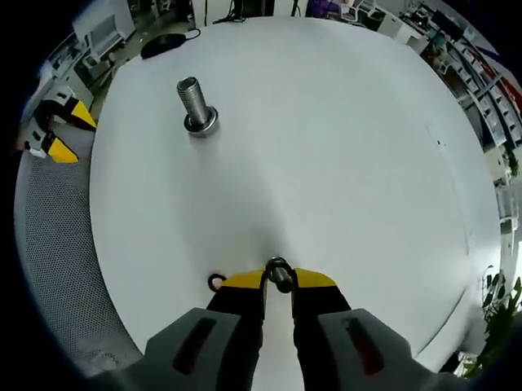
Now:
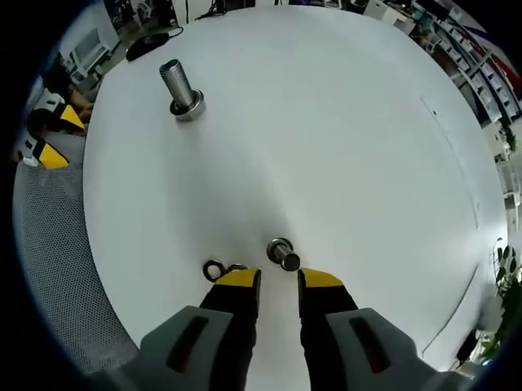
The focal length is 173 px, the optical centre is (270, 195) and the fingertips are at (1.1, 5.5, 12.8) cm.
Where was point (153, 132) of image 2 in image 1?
[165, 142]
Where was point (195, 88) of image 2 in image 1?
[210, 105]
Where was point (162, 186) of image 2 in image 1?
[172, 199]
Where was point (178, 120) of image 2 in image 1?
[191, 135]
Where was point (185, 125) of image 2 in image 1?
[198, 141]
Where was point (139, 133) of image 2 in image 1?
[150, 141]
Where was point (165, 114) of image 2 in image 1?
[178, 125]
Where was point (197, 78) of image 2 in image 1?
[212, 91]
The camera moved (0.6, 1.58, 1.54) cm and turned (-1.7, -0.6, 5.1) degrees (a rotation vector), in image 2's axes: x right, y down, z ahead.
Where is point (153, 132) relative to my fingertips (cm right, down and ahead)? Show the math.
In image 1: (165, 142)
Lens distortion: too large to triangulate
Depth ≈ 15.1 cm
Right of the camera ≈ -13.1 cm
Down from the camera ≈ -7.0 cm
Offset = (right, down, depth) − fingertips = (-13.1, -7.0, 15.1) − (1.1, 5.5, 12.8) = (-14.2, -12.5, 2.3) cm
Would closing now pinch that exact spot? no
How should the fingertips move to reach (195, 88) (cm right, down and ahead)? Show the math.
In image 1: (210, 105)
Lens distortion: too large to triangulate
Depth ≈ 16.5 cm
Right of the camera ≈ -9.2 cm
Down from the camera ≈ -13.0 cm
Offset = (right, down, depth) − fingertips = (-9.2, -13.0, 16.5) − (1.1, 5.5, 12.8) = (-10.3, -18.5, 3.7) cm
Would closing now pinch that exact spot? no
